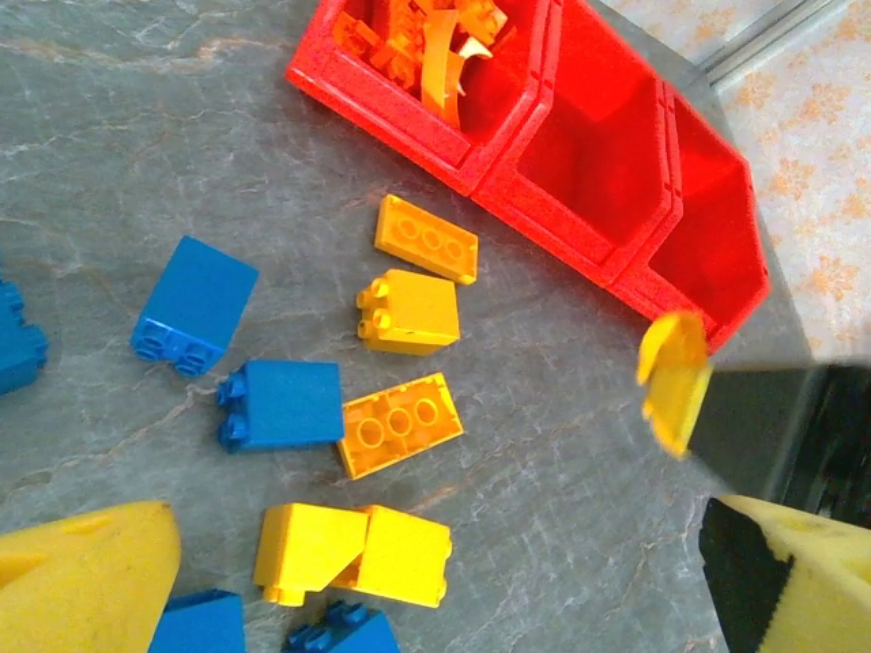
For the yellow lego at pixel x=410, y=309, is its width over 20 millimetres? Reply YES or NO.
YES
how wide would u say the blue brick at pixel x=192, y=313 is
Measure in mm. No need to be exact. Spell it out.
Thirty-one millimetres
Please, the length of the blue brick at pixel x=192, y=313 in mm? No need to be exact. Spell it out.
Forty-seven millimetres
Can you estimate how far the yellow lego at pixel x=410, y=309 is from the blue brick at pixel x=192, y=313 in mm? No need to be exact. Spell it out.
Ninety-nine millimetres
